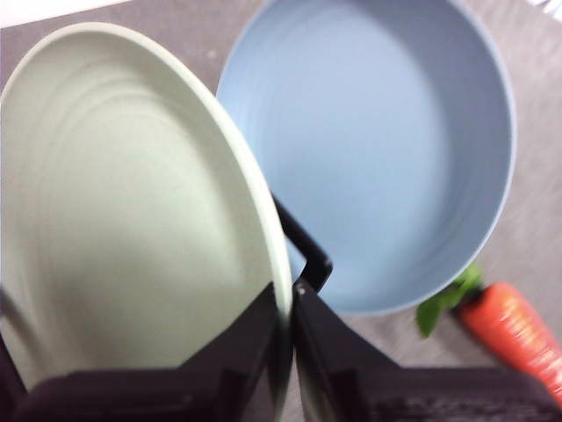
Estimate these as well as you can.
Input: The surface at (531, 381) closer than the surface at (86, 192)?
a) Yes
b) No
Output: a)
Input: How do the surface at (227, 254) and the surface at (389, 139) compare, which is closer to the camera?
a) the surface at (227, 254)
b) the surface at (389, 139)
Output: a)
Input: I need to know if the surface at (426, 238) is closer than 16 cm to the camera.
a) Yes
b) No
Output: b)
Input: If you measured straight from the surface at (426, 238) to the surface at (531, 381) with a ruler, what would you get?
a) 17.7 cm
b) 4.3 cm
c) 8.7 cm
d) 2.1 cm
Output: a)
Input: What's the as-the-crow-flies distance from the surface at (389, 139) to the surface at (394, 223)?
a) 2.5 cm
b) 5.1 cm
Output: b)
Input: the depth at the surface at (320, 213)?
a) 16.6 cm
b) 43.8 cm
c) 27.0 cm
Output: c)
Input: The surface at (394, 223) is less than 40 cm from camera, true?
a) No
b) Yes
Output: b)
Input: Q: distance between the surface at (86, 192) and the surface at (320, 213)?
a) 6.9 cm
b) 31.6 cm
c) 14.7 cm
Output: c)
